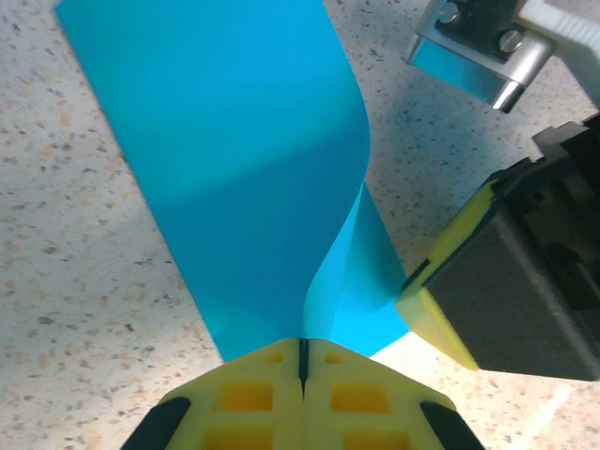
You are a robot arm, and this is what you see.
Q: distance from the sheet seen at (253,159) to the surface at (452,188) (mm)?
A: They're about 107 mm apart.
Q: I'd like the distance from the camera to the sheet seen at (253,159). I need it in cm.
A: The depth is 16.4 cm.
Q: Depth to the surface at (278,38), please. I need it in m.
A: The camera is 0.173 m from the surface at (278,38).
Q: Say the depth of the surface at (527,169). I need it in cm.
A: Maybe 11.3 cm.
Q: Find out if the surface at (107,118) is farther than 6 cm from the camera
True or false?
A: true
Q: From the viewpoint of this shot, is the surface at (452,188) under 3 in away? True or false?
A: false
